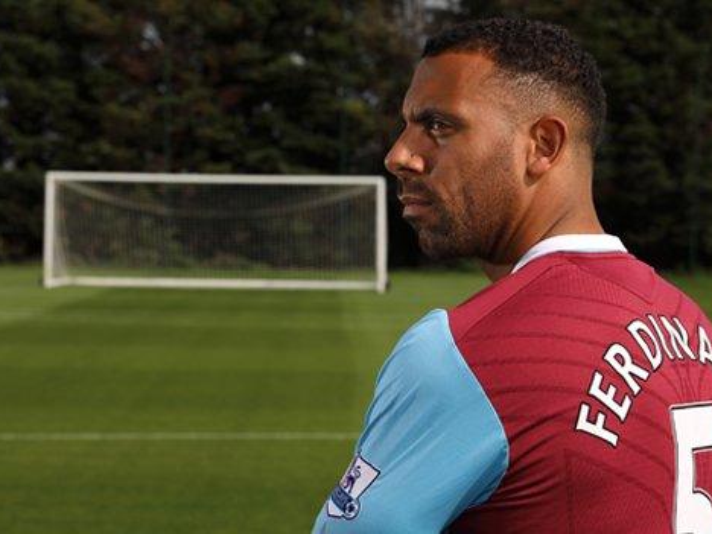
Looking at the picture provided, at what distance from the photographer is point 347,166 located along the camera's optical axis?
35661 mm

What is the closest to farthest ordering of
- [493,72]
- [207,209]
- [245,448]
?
[493,72] < [245,448] < [207,209]

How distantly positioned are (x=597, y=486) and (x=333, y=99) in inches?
1352

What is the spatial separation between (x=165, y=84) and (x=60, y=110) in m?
2.93

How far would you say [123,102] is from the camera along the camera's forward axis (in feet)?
118

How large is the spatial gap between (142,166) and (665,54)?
1456 cm

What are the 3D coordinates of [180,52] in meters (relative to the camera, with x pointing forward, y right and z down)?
(36.09, -4.84, -5.91)

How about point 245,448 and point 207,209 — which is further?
point 207,209

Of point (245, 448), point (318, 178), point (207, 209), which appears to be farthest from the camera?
point (207, 209)

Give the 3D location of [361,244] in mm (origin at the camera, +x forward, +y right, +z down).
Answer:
(29485, 120, -515)

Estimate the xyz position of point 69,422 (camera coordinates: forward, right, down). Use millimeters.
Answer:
(10097, -2209, 1195)

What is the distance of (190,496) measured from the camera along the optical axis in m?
7.64

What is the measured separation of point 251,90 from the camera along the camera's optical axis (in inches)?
1425

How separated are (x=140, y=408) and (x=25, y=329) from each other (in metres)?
6.53

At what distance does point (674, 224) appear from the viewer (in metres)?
35.0

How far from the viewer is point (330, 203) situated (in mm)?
29915

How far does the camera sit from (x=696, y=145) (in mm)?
35239

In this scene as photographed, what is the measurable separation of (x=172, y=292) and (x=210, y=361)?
413 inches

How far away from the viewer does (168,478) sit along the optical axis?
26.7 ft

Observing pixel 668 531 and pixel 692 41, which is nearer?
pixel 668 531

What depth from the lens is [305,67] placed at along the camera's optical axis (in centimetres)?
3542

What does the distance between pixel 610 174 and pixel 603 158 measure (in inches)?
19.1
